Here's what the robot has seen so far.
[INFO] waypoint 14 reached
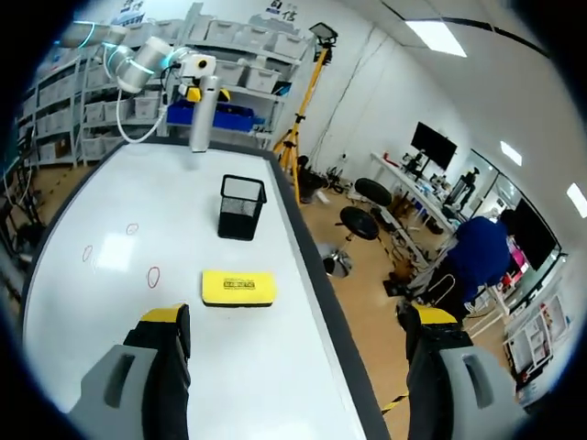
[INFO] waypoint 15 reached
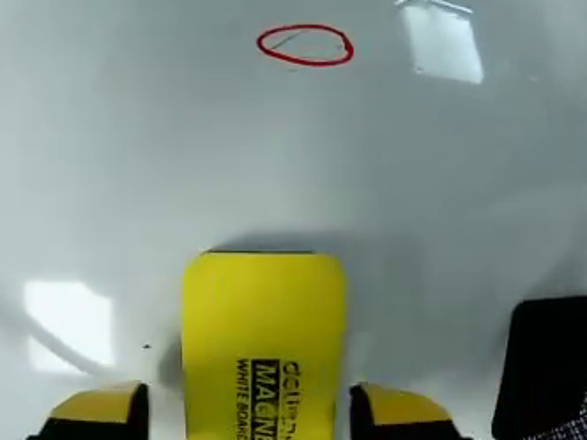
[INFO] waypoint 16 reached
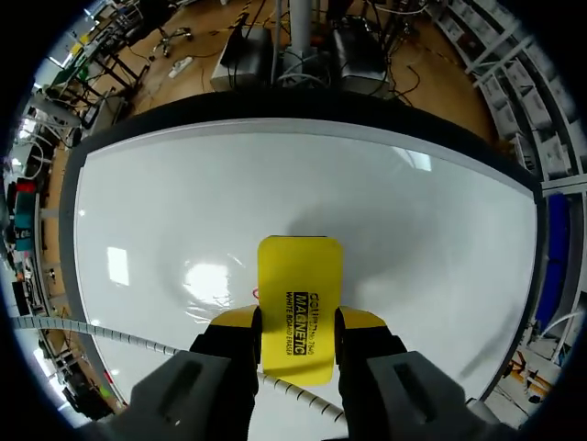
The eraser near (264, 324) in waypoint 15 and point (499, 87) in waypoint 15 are 156 mm apart.
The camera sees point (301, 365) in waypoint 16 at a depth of 100 mm.
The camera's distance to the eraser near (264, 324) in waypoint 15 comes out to 109 mm.
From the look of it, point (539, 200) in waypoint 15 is 156 mm from the camera.
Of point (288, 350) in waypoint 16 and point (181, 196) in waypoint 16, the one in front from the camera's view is point (288, 350) in waypoint 16.
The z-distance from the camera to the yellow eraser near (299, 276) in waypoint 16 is 105 mm.
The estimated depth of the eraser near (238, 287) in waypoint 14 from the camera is 261 mm.
